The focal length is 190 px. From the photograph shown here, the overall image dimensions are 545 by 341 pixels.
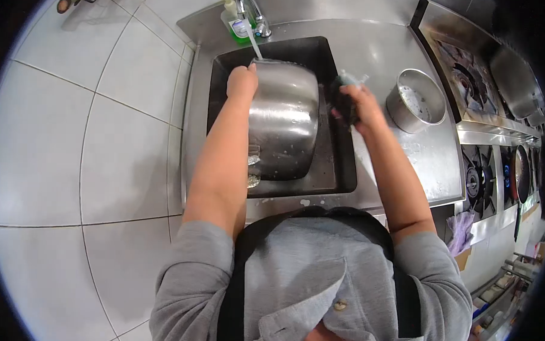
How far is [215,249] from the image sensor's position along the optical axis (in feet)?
0.630

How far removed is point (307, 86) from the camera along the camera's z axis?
0.425 m

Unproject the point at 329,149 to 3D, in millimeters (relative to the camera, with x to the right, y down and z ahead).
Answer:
(231, -88, 731)

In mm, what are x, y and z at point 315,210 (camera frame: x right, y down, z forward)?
(51, 47, 209)

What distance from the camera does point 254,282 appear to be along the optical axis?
0.160 m

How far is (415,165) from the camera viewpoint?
393mm

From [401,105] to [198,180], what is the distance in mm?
520

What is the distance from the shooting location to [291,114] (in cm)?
41.2

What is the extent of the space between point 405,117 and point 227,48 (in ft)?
2.072

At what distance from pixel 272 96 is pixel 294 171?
20.7 cm

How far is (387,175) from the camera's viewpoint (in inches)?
11.10

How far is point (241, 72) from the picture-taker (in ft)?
1.194

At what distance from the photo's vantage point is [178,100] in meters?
0.580

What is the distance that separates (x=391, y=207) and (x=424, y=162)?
238 millimetres

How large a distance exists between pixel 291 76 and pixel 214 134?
0.265 m

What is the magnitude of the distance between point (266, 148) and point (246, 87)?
15.1 cm

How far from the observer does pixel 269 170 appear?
0.488 m

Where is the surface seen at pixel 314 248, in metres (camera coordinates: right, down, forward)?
(0.050, 0.093, 0.205)
